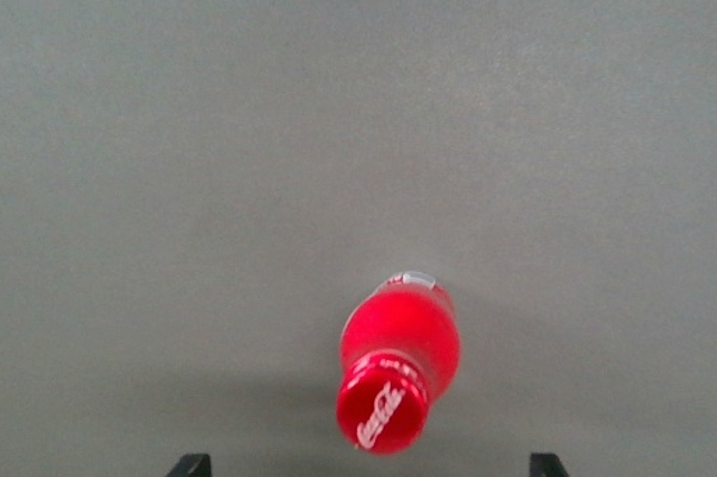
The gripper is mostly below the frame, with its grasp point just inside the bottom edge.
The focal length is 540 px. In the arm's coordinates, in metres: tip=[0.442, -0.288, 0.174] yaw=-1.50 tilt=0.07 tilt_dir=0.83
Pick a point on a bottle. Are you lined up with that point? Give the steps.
Bottle: at (399, 346)
Going straight down, the gripper lands at: (398, 339)
Offset right in the picture ≈ 0.009 m
Offset up in the picture ≈ 0.030 m
Picture right, in the arm's axes = (cos(yaw), sin(yaw)) = (cos(-1.50), sin(-1.50)) = (0.071, -0.997)
Picture up, in the arm's axes = (-sin(yaw), cos(yaw)) = (0.997, 0.071)
Move = offset right · picture right + offset up · picture up = 0.009 · (0.071, -0.997) + 0.030 · (0.997, 0.071) = (0.031, -0.007) m
New position = tip + move = (0.442, -0.288) + (0.031, -0.007) = (0.473, -0.295) m
Length of the move = √(0.031² + (-0.007)²) = 0.032 m
Lined up (within 0.02 m)? 0.032 ≥ 0.02, so no
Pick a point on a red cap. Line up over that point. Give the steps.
Red cap: at (384, 402)
Going straight down, the gripper lands at: (398, 339)
Offset right in the picture ≈ 0.006 m (measured parallel to the ground, though from here the point appears left of the landing spot)
Offset up in the picture ≈ 0.019 m (measured parallel to the ground, though from here the point appears below the landing spot)
Picture right, in the arm's axes = (cos(yaw), sin(yaw)) = (cos(-1.50), sin(-1.50)) = (0.071, -0.997)
Picture up, in the arm's axes = (-sin(yaw), cos(yaw)) = (0.997, 0.071)
Move = offset right · picture right + offset up · picture up = 0.006 · (0.071, -0.997) + 0.019 · (0.997, 0.071) = (0.019, -0.005) m
New position = tip + move = (0.442, -0.288) + (0.019, -0.005) = (0.461, -0.293) m
Length of the move = √(0.019² + (-0.005)²) = 0.01965 m
Lined up before the move (within 0.02 m)? 0.01965 < 0.02, so yes
